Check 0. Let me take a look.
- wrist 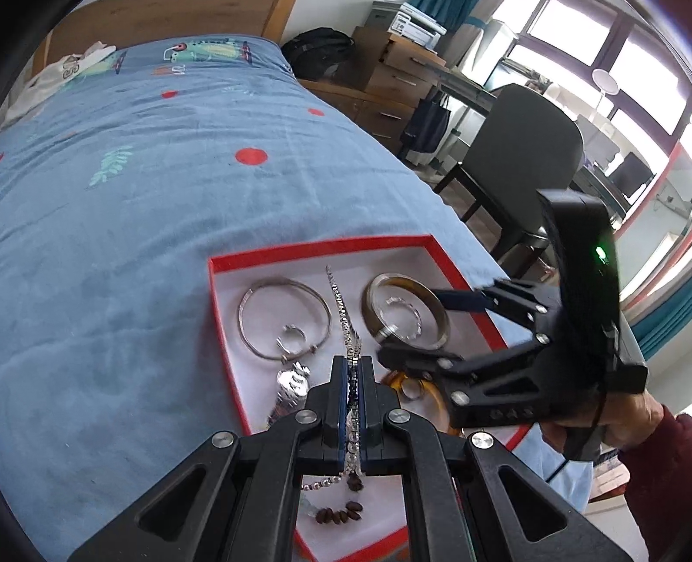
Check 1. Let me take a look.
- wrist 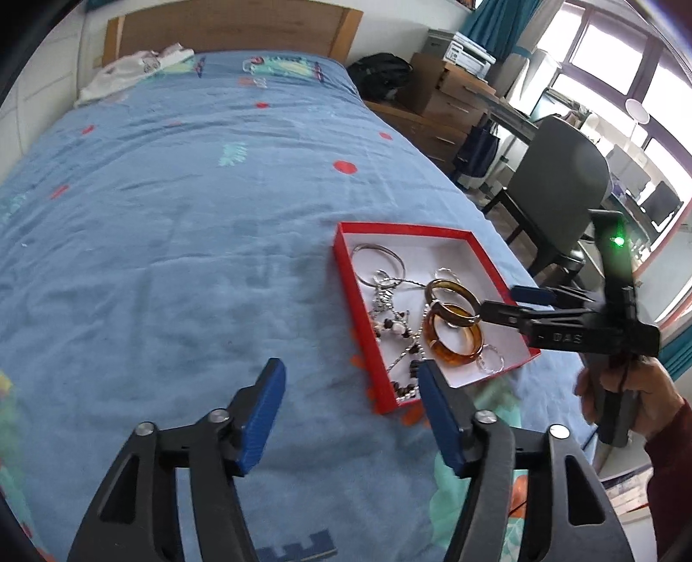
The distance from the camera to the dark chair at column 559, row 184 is 71.0 cm.
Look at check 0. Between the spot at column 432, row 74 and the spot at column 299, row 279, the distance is 158.3 cm.
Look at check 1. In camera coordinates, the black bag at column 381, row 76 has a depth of 120.3 cm.
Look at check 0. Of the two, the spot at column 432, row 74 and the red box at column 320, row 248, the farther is the spot at column 432, row 74.
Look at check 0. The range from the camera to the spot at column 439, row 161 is 164.6 cm.
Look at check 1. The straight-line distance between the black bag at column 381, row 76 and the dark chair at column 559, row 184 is 111.8 cm.
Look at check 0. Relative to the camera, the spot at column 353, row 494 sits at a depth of 12.8 cm.
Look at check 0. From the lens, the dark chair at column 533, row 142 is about 62.4 cm away.
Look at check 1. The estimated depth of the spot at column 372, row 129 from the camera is 68.2 cm.
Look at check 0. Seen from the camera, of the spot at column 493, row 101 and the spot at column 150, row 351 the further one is the spot at column 493, row 101.
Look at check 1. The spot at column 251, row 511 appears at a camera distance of 13.0 cm.
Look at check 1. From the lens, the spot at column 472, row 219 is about 47.6 cm away.
